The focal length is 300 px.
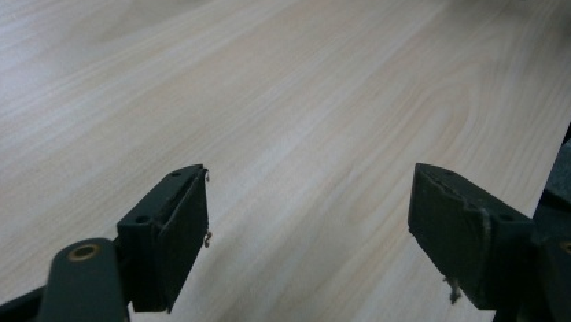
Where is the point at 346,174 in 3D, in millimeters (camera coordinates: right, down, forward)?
(30, 7, 145)

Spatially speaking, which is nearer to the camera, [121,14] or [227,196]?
[227,196]

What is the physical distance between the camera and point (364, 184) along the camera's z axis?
14.3 centimetres

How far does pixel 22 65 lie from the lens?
0.528 feet

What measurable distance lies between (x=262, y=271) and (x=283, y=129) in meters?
0.072

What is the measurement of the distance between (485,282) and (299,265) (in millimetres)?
68

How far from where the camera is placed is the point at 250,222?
12.7cm

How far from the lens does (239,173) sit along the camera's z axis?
13.9 centimetres

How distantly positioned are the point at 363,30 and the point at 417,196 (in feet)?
0.508

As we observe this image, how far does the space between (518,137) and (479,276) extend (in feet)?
0.472

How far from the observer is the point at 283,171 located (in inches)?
5.60

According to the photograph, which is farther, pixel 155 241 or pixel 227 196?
pixel 227 196

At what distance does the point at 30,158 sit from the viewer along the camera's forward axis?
132mm

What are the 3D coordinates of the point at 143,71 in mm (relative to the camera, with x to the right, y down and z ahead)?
(-80, -50, 167)

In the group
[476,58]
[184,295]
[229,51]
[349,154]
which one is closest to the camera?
[184,295]

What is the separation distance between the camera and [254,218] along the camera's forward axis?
12.9 centimetres

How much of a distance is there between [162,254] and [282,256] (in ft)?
0.215

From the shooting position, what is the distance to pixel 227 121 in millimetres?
155

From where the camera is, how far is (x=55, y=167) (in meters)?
0.131

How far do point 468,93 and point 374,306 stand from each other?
146 mm

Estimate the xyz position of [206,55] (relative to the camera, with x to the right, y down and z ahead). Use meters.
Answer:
(-0.048, -0.064, 0.180)

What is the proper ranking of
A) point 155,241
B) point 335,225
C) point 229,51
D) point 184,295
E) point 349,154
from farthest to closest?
point 229,51, point 349,154, point 335,225, point 184,295, point 155,241

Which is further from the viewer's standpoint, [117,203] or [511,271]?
[117,203]
